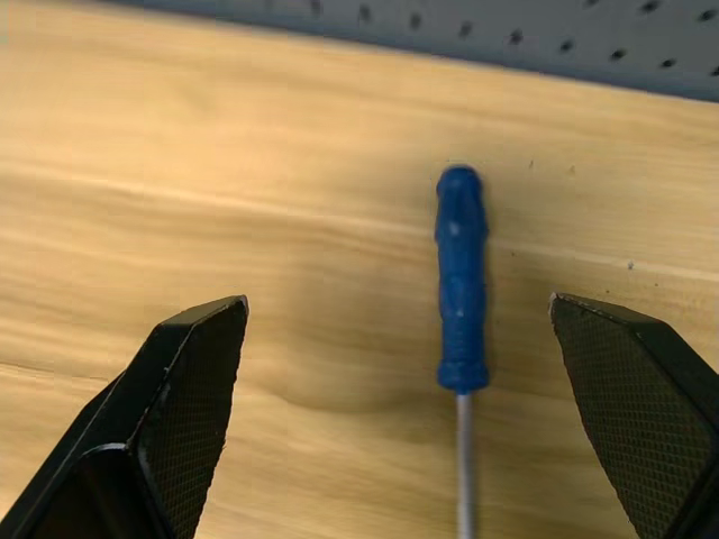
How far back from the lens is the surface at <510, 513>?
Depth: 13.7 centimeters.
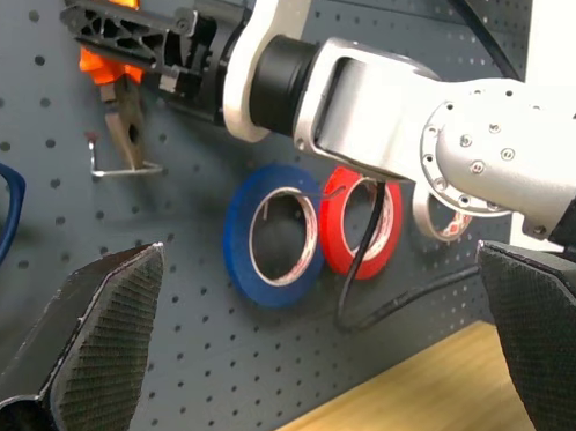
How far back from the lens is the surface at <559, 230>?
Depth: 19.4 centimeters.
